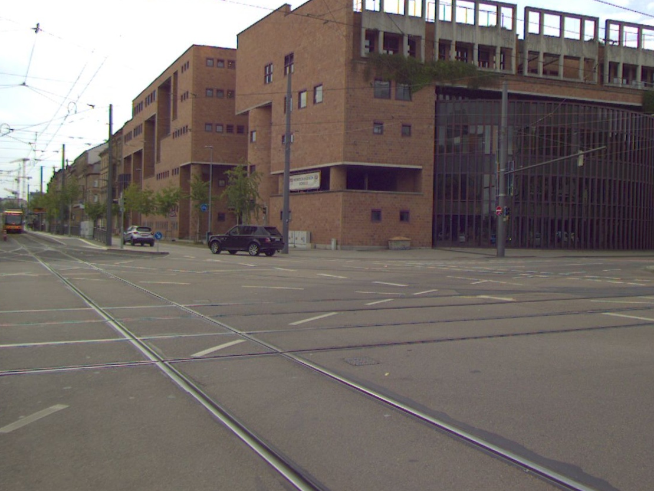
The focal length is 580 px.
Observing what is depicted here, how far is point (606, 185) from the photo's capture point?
4834cm

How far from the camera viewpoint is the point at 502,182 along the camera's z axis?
39.8 metres

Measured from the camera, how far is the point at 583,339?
324 inches

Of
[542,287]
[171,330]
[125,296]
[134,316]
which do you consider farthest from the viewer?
[542,287]

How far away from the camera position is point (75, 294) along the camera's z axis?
40.2 feet

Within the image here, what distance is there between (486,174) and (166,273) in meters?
34.6

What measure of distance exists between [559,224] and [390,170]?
14484mm

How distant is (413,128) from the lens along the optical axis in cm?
4630

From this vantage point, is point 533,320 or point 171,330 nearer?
point 171,330

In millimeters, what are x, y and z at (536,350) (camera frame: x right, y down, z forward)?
(2682, 1288, 7369)

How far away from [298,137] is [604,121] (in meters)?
25.9

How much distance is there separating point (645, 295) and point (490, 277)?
16.4 ft

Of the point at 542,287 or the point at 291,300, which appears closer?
the point at 291,300

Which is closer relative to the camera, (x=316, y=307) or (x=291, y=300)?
(x=316, y=307)

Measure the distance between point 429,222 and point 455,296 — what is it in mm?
34378

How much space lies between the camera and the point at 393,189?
46.0m

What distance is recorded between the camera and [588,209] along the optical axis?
47672mm

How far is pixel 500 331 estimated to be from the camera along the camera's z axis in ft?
28.4

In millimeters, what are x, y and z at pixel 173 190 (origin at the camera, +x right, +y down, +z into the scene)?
(-16782, -5838, 63979)

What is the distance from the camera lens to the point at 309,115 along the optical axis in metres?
48.3

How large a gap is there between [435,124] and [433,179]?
4.28m

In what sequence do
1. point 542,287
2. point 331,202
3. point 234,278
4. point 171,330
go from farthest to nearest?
1. point 331,202
2. point 234,278
3. point 542,287
4. point 171,330

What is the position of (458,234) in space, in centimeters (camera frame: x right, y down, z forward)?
(1073, -86, 4707)
